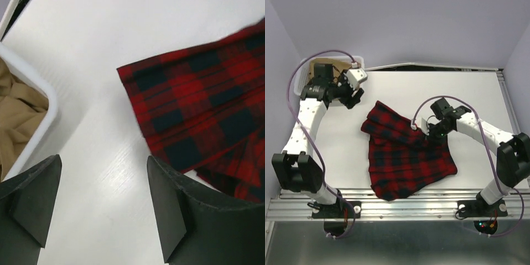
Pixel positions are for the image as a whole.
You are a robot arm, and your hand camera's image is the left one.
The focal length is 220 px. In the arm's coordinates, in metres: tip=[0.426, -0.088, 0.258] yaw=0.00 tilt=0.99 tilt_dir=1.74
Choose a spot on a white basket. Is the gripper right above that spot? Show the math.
White basket: pixel (46, 116)
Spot straight below the gripper: (142, 153)
Offset right in the picture: about -0.122 m
Offset up in the picture: about 0.054 m
Picture right, in the arm's axes = (cos(yaw), sin(yaw)) = (cos(0.00), sin(0.00)) = (1.000, 0.000)
Picture up, in the arm's axes = (-sin(yaw), cos(yaw)) = (0.000, 1.000)
Move = offset right * picture right + offset up * picture up = -0.122 * (1.000, 0.000) + 0.054 * (0.000, 1.000) = (-0.122, 0.054) m
Goal = tip + move = (0.426, -0.088) + (-0.122, 0.054) = (0.304, -0.034) m
Length of the move = sqrt((-0.122)^2 + 0.054^2) = 0.133 m
Lined up (within 0.02 m)? 0.133 >= 0.02, so no
